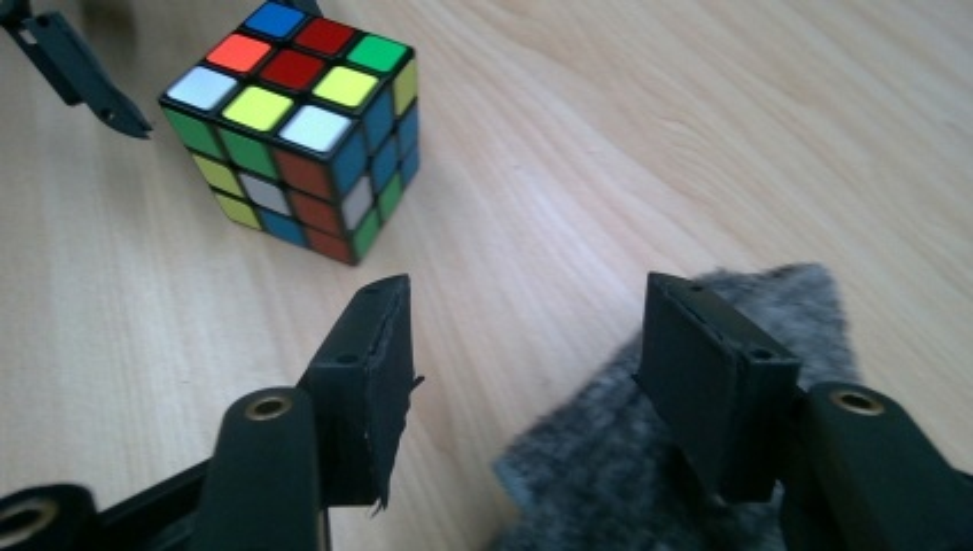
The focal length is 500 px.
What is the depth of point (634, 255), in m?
0.20
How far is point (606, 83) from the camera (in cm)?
24.6
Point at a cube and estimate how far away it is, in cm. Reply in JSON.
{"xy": [299, 127], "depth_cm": 13.9}
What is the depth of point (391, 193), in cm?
18.7
